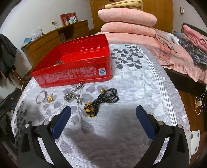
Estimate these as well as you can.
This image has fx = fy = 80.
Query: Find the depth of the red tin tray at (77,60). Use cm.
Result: Somewhere near 15.3 centimetres.
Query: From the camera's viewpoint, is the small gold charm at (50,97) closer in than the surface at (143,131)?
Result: No
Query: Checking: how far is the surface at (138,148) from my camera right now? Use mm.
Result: About 91 millimetres from the camera.
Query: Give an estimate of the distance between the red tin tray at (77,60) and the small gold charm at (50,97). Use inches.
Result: About 5.0 inches, straight-line.
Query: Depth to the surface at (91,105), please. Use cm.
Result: I'd say 14.3 centimetres.
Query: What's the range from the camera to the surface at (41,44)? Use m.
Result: The depth is 1.012 metres.
